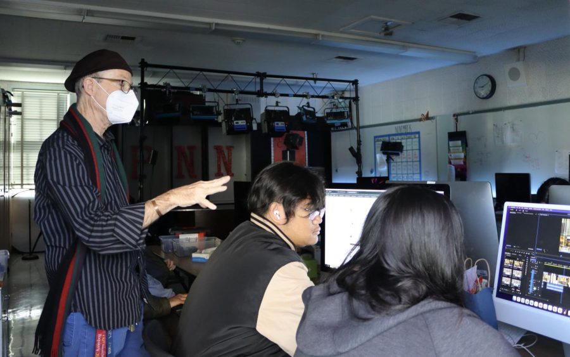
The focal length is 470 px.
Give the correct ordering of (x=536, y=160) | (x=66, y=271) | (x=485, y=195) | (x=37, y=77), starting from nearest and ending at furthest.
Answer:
(x=66, y=271) → (x=485, y=195) → (x=536, y=160) → (x=37, y=77)

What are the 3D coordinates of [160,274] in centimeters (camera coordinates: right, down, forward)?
(-80, 62, 302)

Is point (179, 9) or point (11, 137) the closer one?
point (179, 9)

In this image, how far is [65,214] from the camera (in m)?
1.40

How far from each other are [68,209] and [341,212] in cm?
105

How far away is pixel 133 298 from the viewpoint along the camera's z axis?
1565 mm

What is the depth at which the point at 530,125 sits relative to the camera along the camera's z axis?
6328 millimetres

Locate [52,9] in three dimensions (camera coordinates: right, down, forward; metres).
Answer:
(-2.39, -1.74, 4.82)

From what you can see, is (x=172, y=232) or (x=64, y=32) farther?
(x=64, y=32)

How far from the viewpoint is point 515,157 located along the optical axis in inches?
257

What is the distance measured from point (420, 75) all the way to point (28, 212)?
7.64 metres

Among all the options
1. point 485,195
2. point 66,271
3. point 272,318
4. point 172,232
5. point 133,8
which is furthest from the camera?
point 133,8

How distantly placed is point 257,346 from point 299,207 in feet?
1.53

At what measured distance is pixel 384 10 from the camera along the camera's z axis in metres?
5.11

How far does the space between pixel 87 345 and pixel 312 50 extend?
5861 millimetres

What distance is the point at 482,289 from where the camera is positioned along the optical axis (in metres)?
1.50

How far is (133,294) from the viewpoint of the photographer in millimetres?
1568

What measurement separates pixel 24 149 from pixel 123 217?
883 cm

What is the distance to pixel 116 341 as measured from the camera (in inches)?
59.9

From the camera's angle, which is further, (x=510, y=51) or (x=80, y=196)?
(x=510, y=51)

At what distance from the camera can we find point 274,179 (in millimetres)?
1512

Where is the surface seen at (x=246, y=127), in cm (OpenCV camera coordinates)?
(-65, -88, 799)

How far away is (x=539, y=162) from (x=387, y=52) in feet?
8.32
